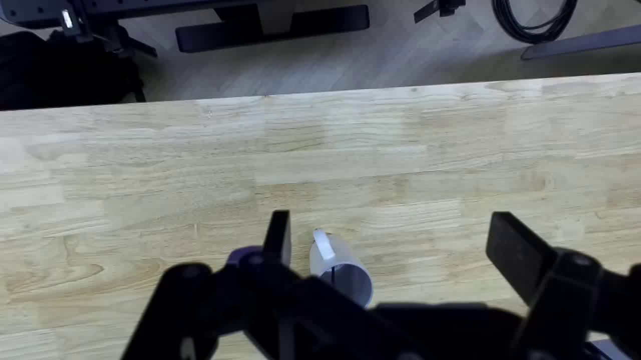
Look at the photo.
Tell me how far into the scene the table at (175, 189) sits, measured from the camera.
Looks like 56.2 cm.

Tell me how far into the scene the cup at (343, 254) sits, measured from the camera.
Looks like 51.7 cm.

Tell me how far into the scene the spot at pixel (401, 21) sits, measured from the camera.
Looks like 128.3 cm.

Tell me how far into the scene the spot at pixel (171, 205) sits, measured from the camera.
Looks like 56.7 cm.

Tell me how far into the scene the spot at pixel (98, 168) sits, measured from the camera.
Looks like 54.1 cm.

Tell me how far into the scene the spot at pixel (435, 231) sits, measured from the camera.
Looks like 63.5 cm.

